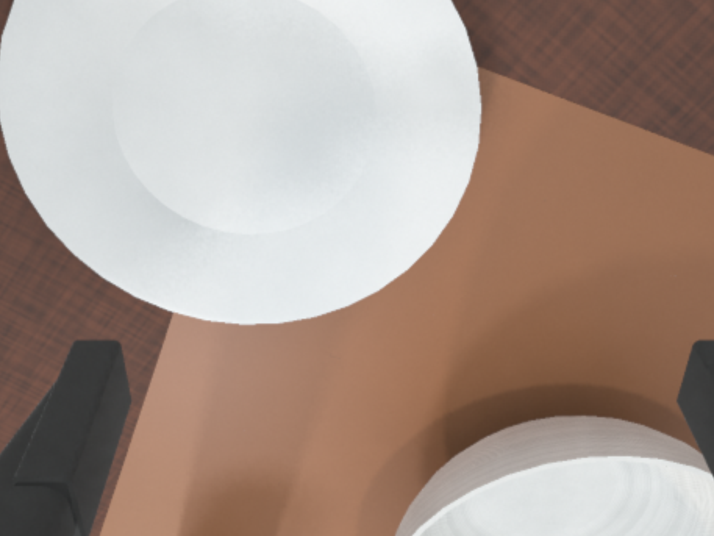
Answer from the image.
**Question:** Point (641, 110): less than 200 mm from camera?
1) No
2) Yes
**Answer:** 1)

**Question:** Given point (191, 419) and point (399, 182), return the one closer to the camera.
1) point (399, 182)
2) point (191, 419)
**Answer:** 1)

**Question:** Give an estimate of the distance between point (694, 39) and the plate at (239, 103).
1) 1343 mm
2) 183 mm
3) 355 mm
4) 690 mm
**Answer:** 2)

